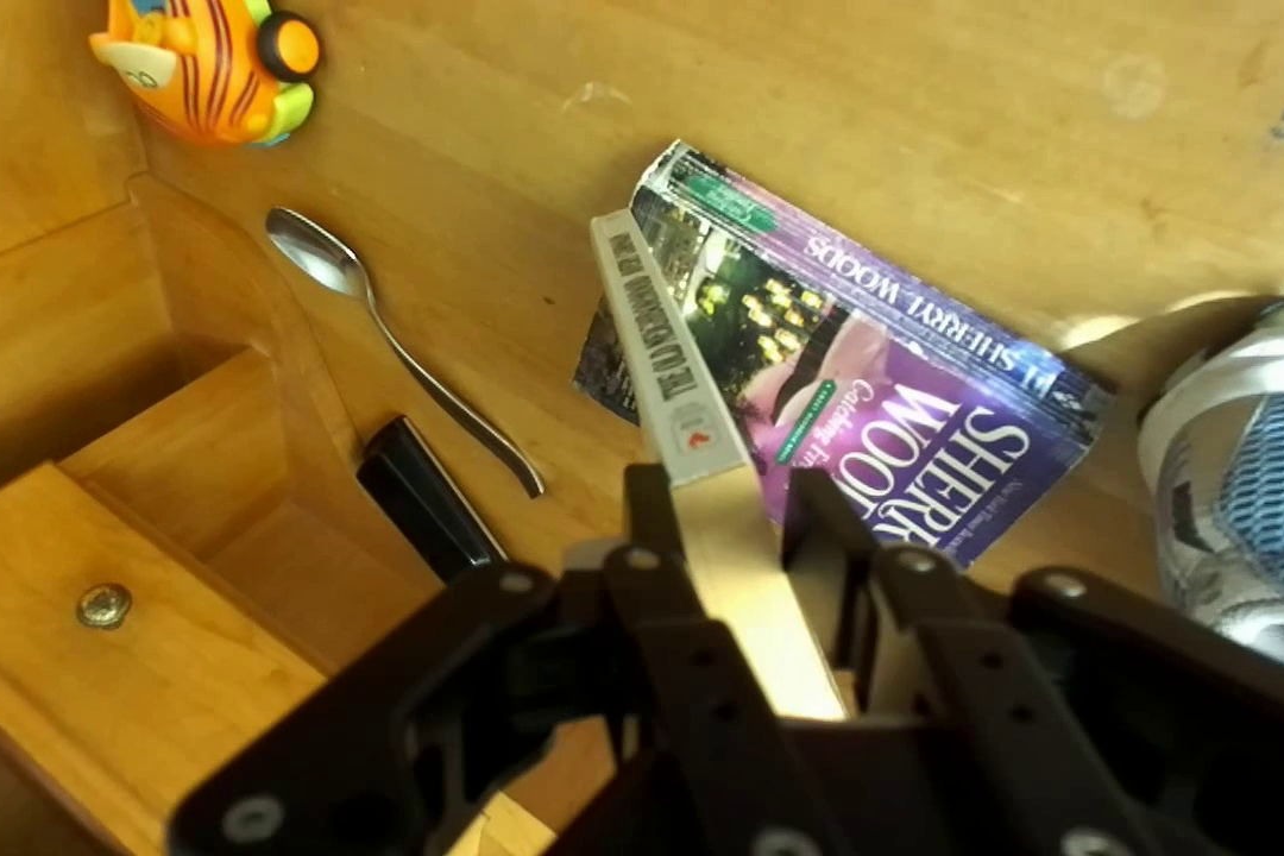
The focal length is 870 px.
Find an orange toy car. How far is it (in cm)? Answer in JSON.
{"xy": [215, 57], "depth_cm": 37.2}
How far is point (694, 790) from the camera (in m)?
0.075
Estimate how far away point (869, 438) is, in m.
0.310
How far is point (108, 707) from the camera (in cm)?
36.2
